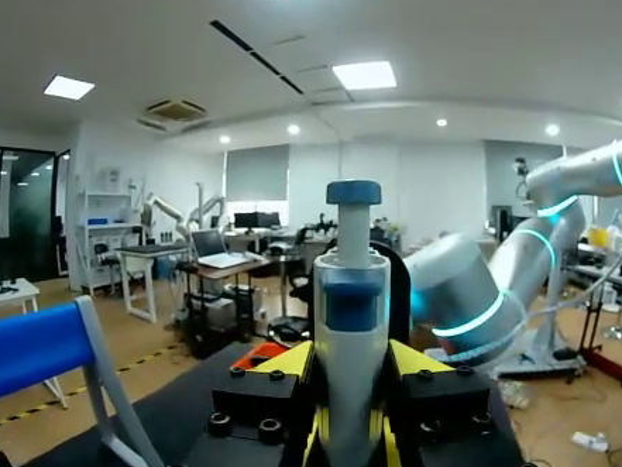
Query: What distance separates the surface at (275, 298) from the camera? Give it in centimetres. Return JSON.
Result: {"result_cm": 380}
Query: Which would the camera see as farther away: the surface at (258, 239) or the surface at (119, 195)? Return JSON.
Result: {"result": "surface at (258, 239)"}
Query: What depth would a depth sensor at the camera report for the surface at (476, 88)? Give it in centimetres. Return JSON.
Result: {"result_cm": 278}
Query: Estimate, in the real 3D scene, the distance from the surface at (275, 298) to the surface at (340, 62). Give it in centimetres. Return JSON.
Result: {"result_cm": 288}
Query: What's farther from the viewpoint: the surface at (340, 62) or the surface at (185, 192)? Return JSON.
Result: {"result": "surface at (185, 192)"}
